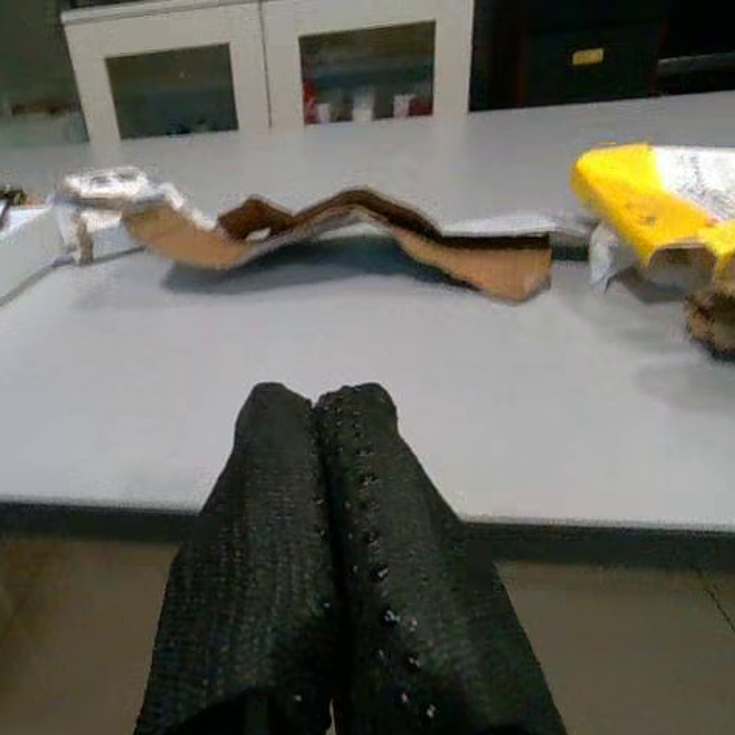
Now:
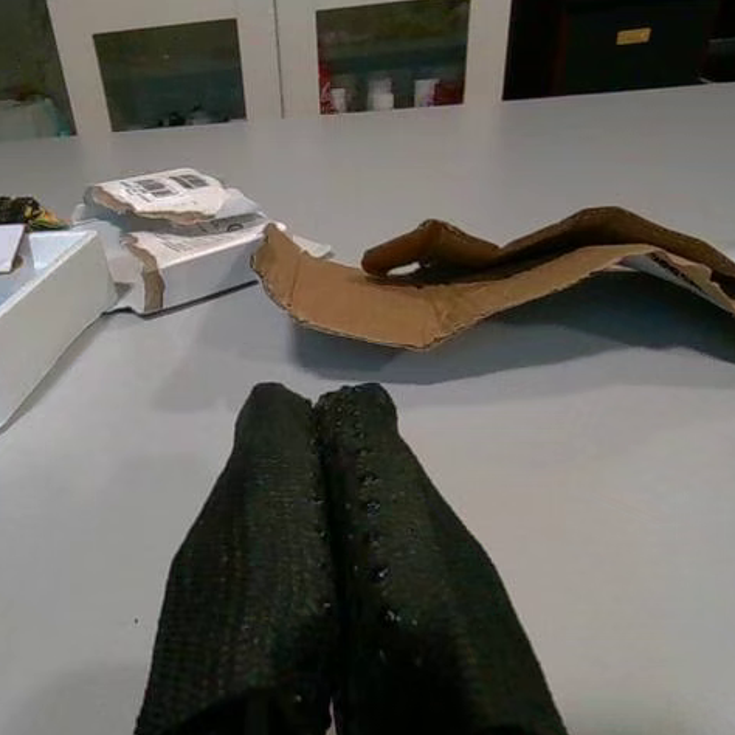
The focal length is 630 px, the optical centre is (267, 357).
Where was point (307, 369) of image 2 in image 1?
[169, 291]
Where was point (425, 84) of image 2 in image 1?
[402, 99]
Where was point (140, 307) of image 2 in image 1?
[78, 258]
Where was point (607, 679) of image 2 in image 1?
[233, 405]
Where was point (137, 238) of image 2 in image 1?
[80, 213]
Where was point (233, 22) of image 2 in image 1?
[226, 46]
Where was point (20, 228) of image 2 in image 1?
[2, 207]
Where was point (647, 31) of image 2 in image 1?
[600, 52]
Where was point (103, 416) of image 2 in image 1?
[37, 314]
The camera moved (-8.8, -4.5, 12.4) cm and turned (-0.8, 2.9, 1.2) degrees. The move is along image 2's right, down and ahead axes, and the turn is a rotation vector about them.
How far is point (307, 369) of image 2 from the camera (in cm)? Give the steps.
Match in image 1: (169, 291)
Lens distortion: small
With the camera's turn undone = (169, 291) rotated by (0.8, -2.9, -1.2) degrees = (134, 284)
Disparity in x = 134 - 307 = -173 px
Pixels from centre = 134 - 267 = -133 px
Depth = (focal length * move right - pixels from centre * move ahead) / disparity = (630 * (-8.8) - (-133) * 12.4) / (-173) = (-5544 - (-1649.2)) / (-173) = -3894.8 / (-173) = 22.5 cm
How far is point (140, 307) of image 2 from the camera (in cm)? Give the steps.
Match in image 1: (78, 258)
Lens distortion: small
With the camera's turn undone = (78, 258) rotated by (0.8, -2.9, -1.2) degrees = (40, 252)
Disparity in x = 40 - 140 = -100 px
Pixels from centre = 40 - 267 = -227 px
Depth = (focal length * move right - pixels from centre * move ahead) / disparity = (630 * (-8.8) - (-227) * 12.4) / (-100) = (-5544 - (-2814.8)) / (-100) = -2729.2 / (-100) = 27.3 cm
